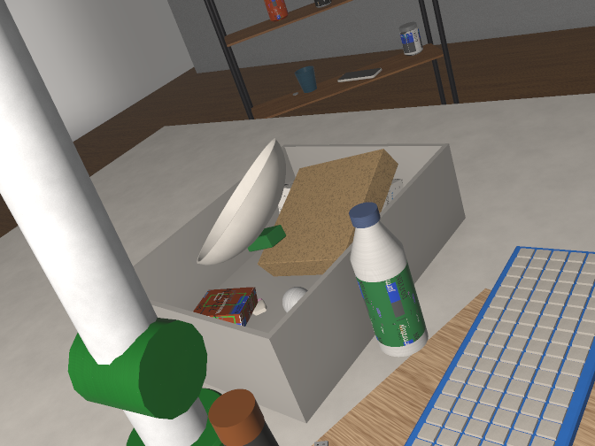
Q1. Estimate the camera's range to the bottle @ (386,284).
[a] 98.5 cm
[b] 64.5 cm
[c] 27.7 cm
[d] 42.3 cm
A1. b

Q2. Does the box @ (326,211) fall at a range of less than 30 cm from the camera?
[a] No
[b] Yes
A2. a

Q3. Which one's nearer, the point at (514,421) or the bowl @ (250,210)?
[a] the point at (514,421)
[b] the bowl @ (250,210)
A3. a

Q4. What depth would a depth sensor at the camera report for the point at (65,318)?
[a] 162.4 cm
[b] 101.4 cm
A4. b

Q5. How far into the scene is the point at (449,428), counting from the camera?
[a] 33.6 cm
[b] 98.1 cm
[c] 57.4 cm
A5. c

